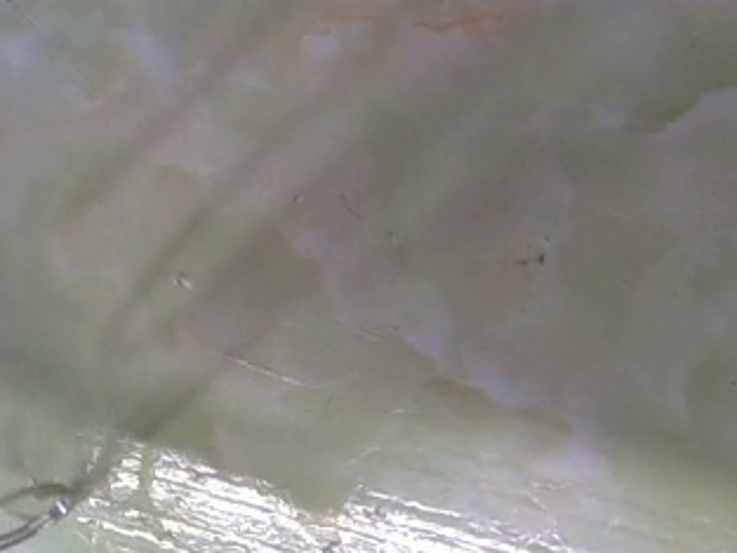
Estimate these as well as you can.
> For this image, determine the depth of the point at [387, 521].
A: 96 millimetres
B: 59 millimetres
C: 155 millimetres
C
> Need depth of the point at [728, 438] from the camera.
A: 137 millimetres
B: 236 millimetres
A
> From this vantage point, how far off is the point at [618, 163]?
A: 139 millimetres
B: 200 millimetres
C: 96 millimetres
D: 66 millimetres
A
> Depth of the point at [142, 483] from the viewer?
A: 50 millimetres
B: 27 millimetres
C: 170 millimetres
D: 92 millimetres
C
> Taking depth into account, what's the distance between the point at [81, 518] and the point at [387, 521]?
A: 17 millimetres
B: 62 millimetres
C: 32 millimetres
B
